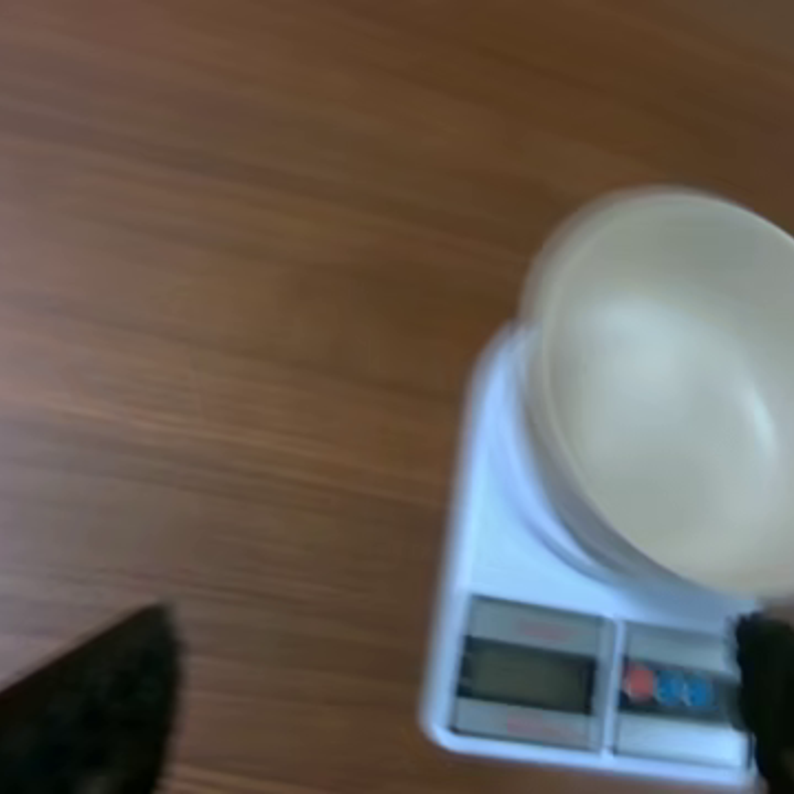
Q: How long is the display @ (512, 673) in reality (inches)?
A: roughly 2.3 in
Q: Measure the width of the display @ (512, 673) from the image. Measure in inches.
A: roughly 0.9 in
Q: How far does the small white square digital scale @ (583, 676) lie from the point of view of this shot (inches)?
A: roughly 12.1 in
Q: how far apart the display @ (512, 673) and the small white square digital scale @ (583, 676)
Measure in inches.
A: roughly 1.3 in
Q: Quick one: depth of the display @ (512, 673) (inches)?
A: roughly 11.8 in
